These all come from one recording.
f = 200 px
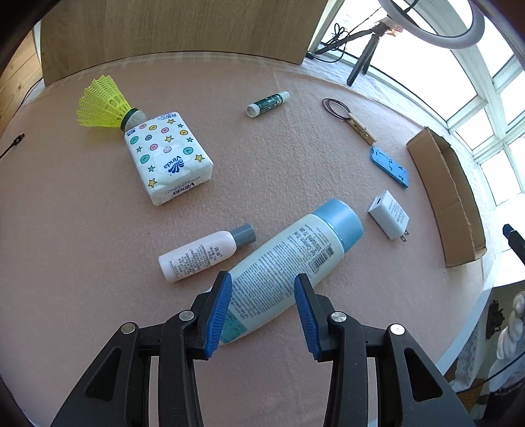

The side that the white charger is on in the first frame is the right.
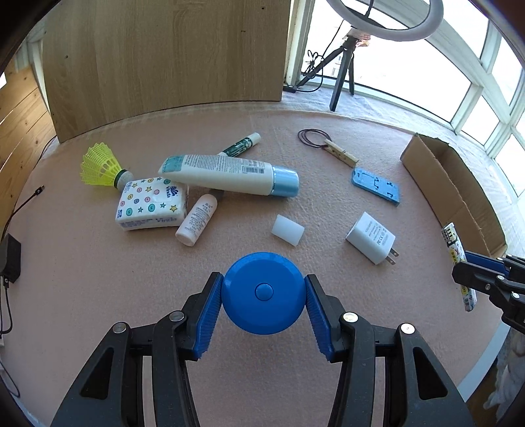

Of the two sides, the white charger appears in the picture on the right.
